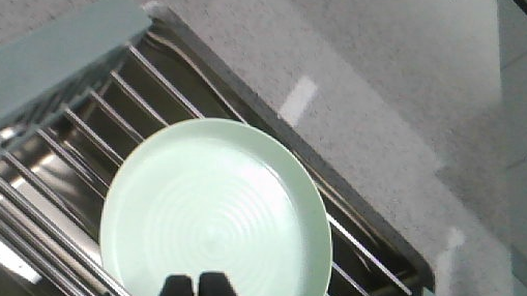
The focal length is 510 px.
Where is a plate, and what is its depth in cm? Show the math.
Pixel: (211, 196)
Opposite edges: (110, 188), (331, 260)
Span in the image = √((331 − 110)² + (260 − 188)²) = 232 px
True span ≈ 17.9 cm
Distance from the camera = focal length × true span ÷ span in the image = 510 × 17.9 ÷ 232 = 39.3 cm
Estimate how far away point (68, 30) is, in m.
0.350
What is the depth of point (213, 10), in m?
0.480
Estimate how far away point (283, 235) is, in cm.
41.3
